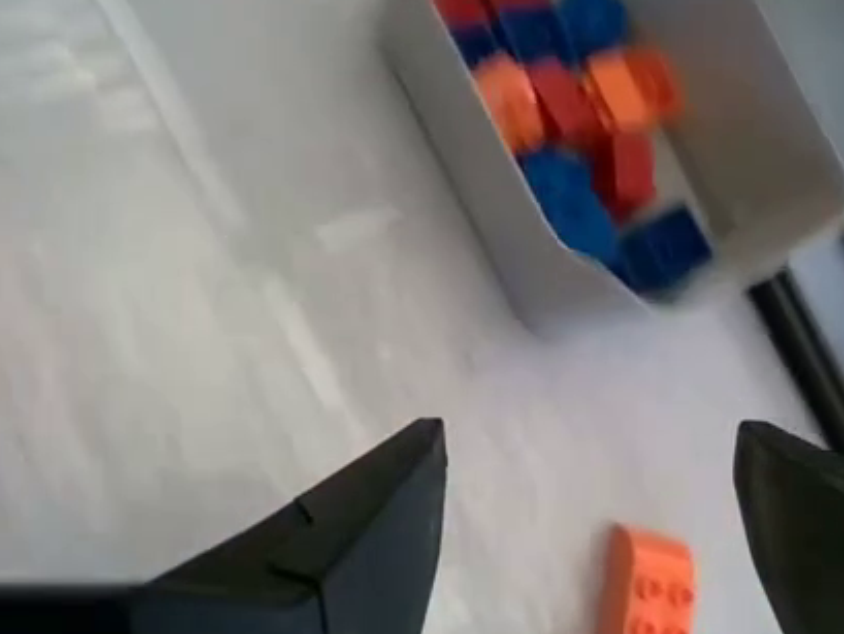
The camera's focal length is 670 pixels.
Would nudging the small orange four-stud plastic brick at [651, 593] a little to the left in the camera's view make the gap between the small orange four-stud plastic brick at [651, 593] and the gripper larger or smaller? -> Smaller
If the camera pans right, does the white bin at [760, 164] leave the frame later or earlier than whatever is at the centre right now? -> Later
